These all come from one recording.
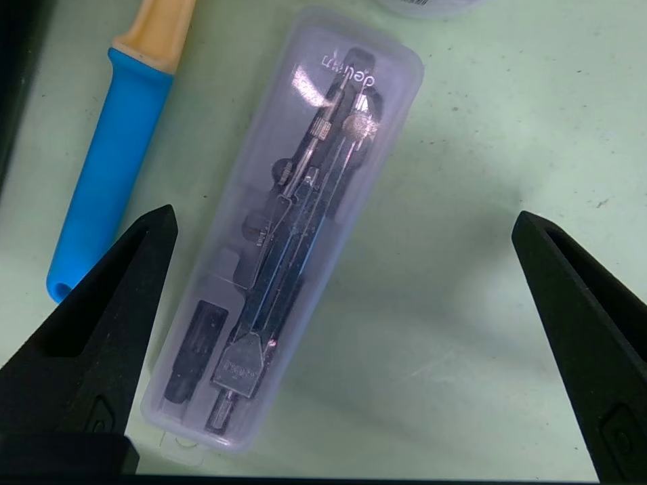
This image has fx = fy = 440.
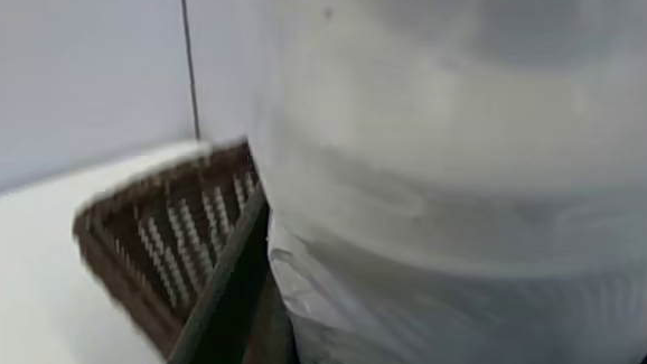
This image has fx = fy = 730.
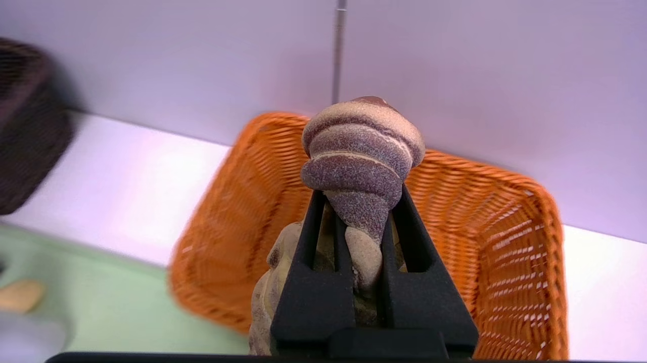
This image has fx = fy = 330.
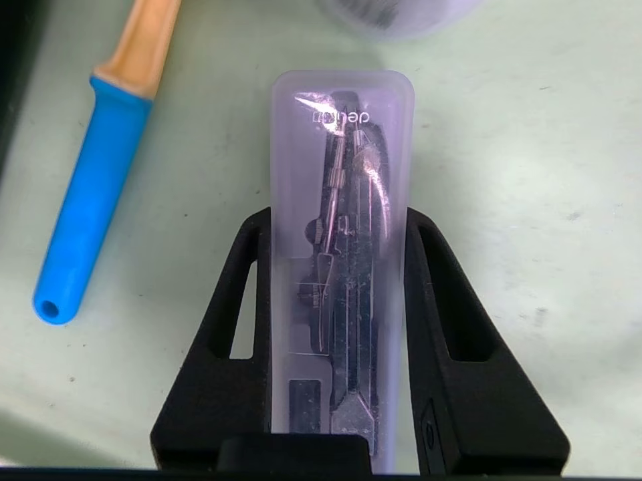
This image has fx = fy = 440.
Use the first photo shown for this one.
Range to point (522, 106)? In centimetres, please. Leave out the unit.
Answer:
13.2
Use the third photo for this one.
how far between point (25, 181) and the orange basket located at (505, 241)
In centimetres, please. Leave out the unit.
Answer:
51.2
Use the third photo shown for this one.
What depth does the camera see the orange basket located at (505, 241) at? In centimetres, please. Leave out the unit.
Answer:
31.6
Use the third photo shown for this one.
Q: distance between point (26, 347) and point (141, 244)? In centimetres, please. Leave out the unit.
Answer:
12.0
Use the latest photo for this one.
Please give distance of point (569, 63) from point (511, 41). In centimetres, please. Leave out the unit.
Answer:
1.9
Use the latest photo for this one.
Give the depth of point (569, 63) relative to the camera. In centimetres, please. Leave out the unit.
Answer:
13.4
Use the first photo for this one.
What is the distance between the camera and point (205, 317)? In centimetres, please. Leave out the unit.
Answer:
13.3
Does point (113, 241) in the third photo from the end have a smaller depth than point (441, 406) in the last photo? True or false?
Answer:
False.
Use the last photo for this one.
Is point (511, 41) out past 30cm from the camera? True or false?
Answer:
False.
